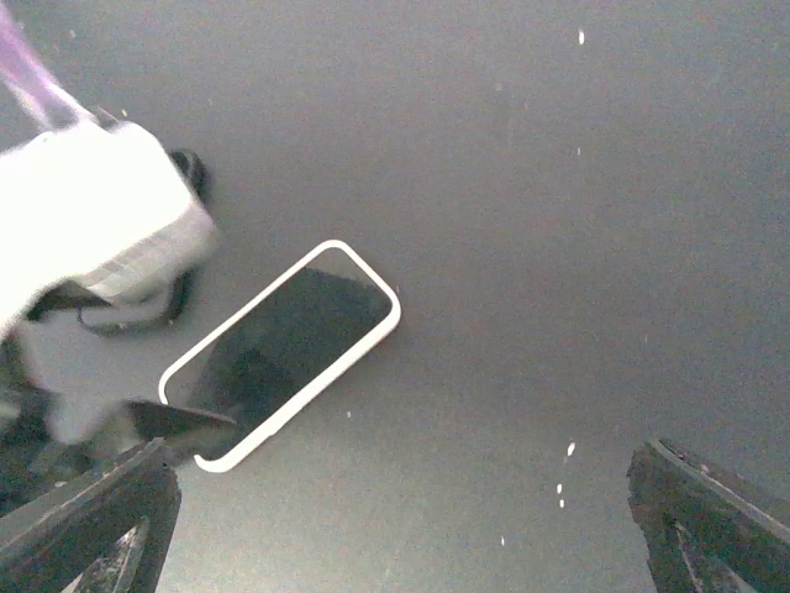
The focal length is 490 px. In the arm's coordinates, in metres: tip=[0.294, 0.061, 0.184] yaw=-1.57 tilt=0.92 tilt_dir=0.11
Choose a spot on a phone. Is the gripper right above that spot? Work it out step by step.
Phone: at (316, 320)
Spot straight below the gripper: (454, 510)
Gap right in the picture ≈ -0.082 m
Gap up in the picture ≈ 0.113 m
Picture right, in the arm's axes = (cos(yaw), sin(yaw)) = (cos(-1.57), sin(-1.57)) = (0.001, -1.000)
Picture up, in the arm's axes = (-sin(yaw), cos(yaw)) = (1.000, 0.001)
Move = gap right · picture right + gap up · picture up = -0.082 · (0.001, -1.000) + 0.113 · (1.000, 0.001) = (0.113, 0.082) m
New position = tip + move = (0.294, 0.061) + (0.113, 0.082) = (0.407, 0.143) m
Distance to move = √(0.113² + 0.082²) = 0.140 m
Lined up (within 0.02 m)? 0.140 ≥ 0.02, so no
